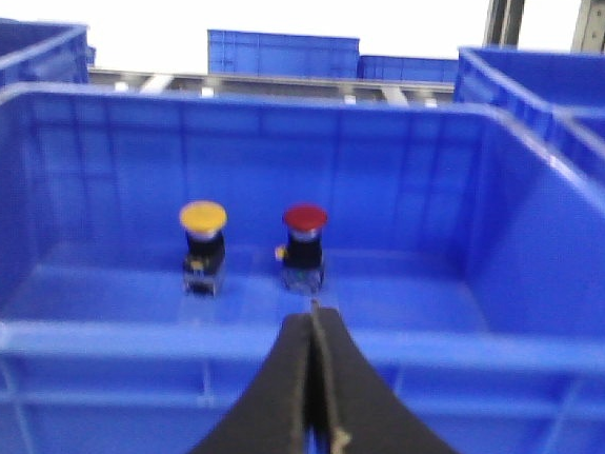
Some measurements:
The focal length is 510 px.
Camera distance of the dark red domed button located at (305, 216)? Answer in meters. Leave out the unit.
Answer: 0.422
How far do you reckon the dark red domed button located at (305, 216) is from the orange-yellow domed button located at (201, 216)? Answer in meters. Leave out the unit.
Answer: 0.084
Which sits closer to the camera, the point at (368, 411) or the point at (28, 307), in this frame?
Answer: point at (368, 411)
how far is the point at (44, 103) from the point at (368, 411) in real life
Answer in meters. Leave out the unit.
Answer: 0.437
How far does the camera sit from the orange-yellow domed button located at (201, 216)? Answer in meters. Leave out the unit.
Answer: 0.413
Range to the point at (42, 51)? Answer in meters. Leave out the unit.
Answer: 0.552
